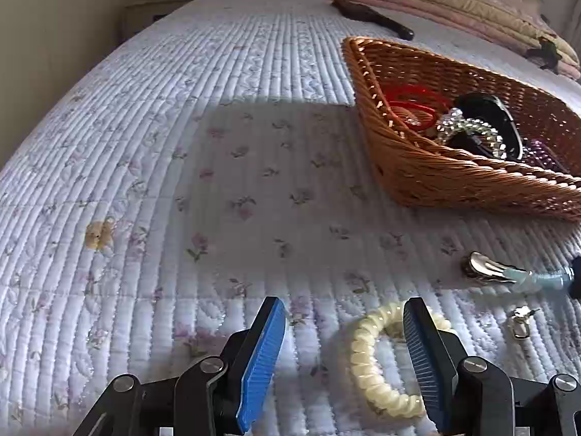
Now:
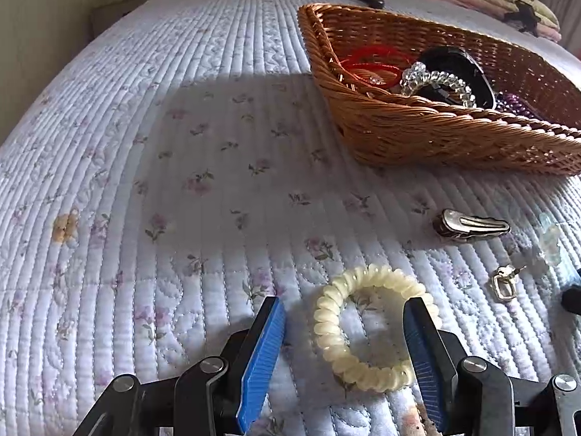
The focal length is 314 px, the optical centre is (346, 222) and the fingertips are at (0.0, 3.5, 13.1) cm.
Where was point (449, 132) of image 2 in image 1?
[483, 183]
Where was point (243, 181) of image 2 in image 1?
[284, 210]
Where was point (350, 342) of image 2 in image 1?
[383, 372]
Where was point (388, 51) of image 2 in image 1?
[422, 90]
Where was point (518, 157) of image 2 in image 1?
[539, 205]
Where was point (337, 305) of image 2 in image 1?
[373, 337]
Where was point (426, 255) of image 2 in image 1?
[453, 294]
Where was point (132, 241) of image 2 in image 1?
[173, 258]
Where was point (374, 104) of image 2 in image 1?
[421, 154]
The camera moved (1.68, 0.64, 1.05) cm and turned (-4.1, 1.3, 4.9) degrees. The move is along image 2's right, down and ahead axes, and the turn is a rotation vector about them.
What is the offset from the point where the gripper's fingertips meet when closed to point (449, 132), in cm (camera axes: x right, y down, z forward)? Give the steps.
In image 1: (483, 183)
Lens distortion: too large to triangulate
Depth ≈ 14.4 cm
Right of the camera ≈ 5.0 cm
Down from the camera ≈ -4.5 cm
Offset = (right, down, depth) - fingertips = (5.0, -4.5, 14.4) - (0.0, 3.5, 13.1) = (5.0, -8.0, 1.3) cm
Between the fingers? no
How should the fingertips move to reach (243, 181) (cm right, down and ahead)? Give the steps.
In image 1: (284, 210)
Lens distortion: too large to triangulate
Depth ≈ 16.6 cm
Right of the camera ≈ -5.7 cm
Down from the camera ≈ -2.3 cm
Offset = (right, down, depth) - fingertips = (-5.7, -2.3, 16.6) - (0.0, 3.5, 13.1) = (-5.7, -5.8, 3.5) cm
Between the fingers? no
